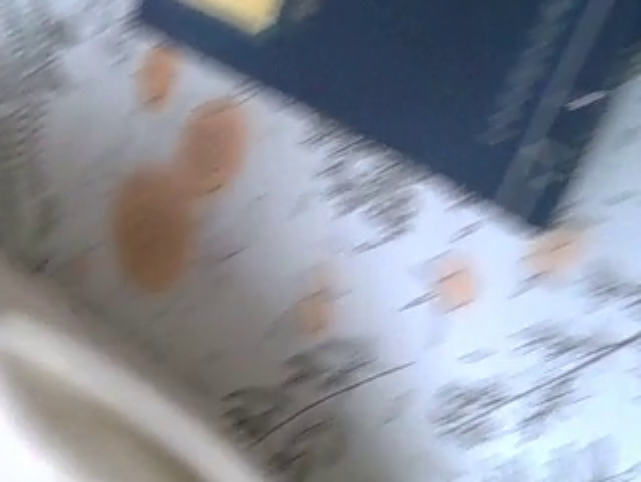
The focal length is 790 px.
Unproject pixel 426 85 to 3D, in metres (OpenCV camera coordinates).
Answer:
(0.026, -0.038, 0.192)

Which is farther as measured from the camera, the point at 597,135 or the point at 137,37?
the point at 137,37

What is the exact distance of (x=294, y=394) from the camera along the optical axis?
24.2 cm

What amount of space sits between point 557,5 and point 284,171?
0.098 m

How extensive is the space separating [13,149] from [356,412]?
0.653 ft

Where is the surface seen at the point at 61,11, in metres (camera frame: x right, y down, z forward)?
(-0.105, -0.094, 0.312)

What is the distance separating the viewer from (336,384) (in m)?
0.233

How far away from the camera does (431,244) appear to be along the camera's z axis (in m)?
0.214

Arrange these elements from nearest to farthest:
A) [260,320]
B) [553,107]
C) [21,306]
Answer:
[553,107]
[21,306]
[260,320]

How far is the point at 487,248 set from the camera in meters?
0.205

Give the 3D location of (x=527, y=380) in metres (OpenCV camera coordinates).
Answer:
(0.051, 0.035, 0.198)

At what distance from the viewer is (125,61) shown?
11.37 inches

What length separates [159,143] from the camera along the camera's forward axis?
10.92 inches

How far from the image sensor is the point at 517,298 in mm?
200

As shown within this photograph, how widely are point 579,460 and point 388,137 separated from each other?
0.297ft

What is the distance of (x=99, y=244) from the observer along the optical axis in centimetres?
29.8

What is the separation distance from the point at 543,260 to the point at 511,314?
0.053ft

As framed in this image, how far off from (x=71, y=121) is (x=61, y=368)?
5.78 inches

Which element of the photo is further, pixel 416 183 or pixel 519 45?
pixel 416 183

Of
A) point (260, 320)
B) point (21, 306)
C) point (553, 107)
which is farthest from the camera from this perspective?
point (260, 320)

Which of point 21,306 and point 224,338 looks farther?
point 224,338

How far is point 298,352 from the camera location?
0.241 meters
